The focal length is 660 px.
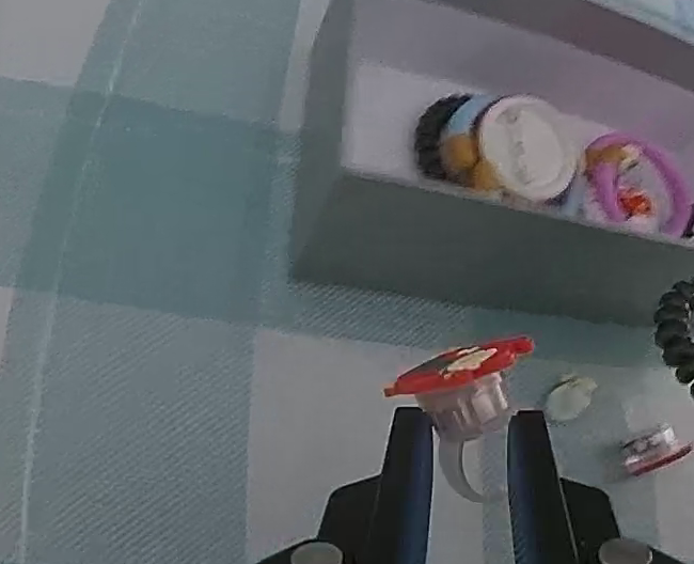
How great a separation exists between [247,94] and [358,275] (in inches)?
3.09

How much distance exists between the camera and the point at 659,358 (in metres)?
0.230

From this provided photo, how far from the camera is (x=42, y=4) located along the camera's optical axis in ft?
0.695

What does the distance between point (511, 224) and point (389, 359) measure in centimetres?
6.0

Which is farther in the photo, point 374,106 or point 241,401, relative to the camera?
point 374,106

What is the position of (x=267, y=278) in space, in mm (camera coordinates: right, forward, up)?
(-24, 200, 1)

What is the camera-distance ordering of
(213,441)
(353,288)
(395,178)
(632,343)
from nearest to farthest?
1. (395,178)
2. (213,441)
3. (353,288)
4. (632,343)

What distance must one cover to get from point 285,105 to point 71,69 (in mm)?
79

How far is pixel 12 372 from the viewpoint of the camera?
166 mm

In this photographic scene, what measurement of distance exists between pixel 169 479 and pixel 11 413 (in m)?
0.048

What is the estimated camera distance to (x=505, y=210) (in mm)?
159

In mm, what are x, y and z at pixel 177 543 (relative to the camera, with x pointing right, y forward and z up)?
(-47, 163, -69)

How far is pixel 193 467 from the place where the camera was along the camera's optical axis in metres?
0.172

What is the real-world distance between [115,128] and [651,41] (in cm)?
19.7

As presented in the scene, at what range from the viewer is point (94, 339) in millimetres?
177

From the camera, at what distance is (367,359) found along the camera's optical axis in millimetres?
200

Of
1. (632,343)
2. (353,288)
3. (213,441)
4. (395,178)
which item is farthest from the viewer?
(632,343)

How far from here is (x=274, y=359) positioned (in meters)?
0.191

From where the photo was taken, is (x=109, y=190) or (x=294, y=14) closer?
(x=109, y=190)

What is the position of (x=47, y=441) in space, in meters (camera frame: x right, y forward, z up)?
(-0.083, 0.162, -0.042)

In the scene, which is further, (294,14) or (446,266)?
(294,14)

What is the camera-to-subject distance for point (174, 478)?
0.556 feet
